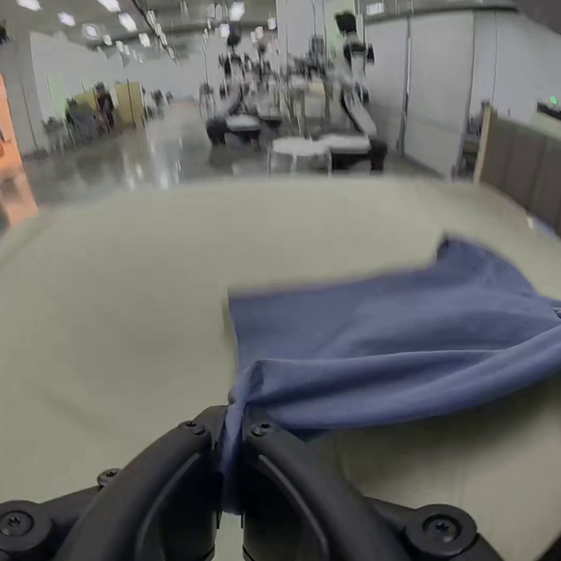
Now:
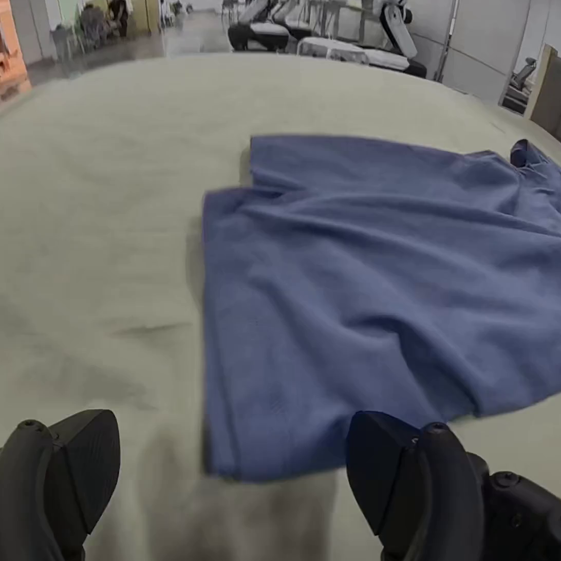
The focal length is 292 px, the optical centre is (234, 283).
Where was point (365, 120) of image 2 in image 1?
[300, 265]
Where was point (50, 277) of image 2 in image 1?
[116, 402]
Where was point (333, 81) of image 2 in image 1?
[284, 218]
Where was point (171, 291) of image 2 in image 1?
[181, 409]
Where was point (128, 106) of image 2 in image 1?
[134, 261]
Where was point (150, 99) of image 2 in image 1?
[149, 255]
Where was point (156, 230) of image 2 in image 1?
[170, 375]
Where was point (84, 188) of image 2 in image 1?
[121, 343]
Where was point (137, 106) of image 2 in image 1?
[141, 263]
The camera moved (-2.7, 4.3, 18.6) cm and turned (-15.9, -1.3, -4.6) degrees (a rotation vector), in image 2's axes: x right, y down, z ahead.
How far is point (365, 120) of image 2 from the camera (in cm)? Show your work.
Same point in image 1: (300, 265)
Lens distortion: too large to triangulate
Depth ≈ 31.5 cm
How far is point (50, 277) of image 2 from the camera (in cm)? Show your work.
Same point in image 1: (116, 402)
Lens distortion: too large to triangulate
Depth ≈ 16.4 cm
